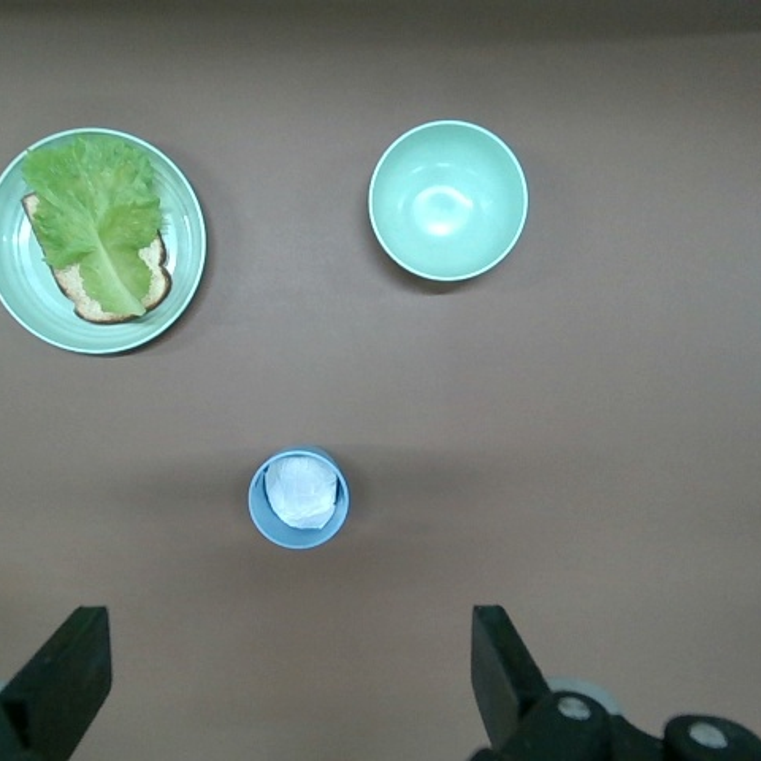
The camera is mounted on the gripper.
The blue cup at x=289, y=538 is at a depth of 53.6 centimeters.
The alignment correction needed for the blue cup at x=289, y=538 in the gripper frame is 2.7 centimeters to the left and 10.2 centimeters down.
